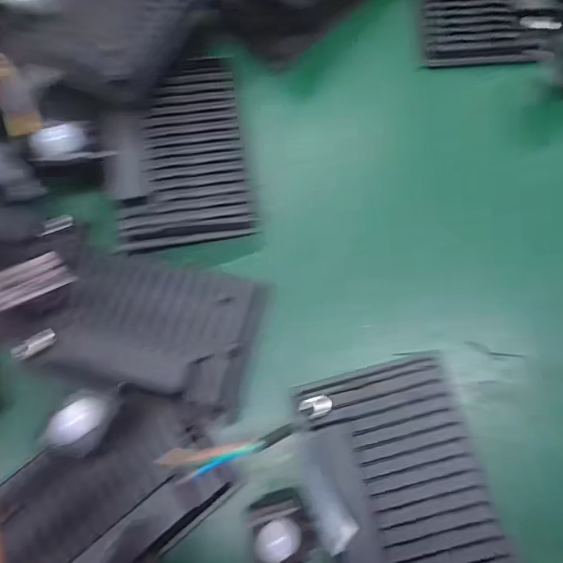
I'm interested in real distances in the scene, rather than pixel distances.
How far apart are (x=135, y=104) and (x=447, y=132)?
43.2 cm

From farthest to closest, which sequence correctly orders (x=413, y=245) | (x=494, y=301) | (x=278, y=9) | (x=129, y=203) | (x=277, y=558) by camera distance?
1. (x=413, y=245)
2. (x=494, y=301)
3. (x=278, y=9)
4. (x=129, y=203)
5. (x=277, y=558)

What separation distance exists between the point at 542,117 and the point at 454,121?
11.3 centimetres

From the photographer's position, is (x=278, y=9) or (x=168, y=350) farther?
(x=278, y=9)

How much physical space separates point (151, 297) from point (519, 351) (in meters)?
0.485

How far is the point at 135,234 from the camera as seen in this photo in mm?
393

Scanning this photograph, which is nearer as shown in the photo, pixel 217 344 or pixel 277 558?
pixel 277 558

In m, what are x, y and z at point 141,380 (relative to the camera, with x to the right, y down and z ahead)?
(-0.106, 0.075, 0.330)

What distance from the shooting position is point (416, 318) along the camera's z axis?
2.286ft

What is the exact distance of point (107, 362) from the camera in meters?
0.342

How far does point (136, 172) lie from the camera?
39.6 centimetres

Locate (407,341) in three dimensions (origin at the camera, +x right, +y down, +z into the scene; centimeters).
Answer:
(20.2, 9.6, 70.2)

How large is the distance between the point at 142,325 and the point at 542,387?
49.5 centimetres

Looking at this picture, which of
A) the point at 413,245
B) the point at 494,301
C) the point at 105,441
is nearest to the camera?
the point at 105,441

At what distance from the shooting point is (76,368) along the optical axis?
1.112 feet

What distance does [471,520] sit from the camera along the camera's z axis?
12.20 inches

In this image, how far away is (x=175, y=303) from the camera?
373 millimetres

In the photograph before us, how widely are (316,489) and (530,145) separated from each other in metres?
0.489

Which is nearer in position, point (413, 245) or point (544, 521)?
point (544, 521)

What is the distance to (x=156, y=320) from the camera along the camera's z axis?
364mm

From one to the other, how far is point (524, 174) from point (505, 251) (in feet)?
0.338

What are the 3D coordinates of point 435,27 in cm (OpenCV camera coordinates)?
(16.5, -27.3, 46.8)

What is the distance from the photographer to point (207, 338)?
35.2cm
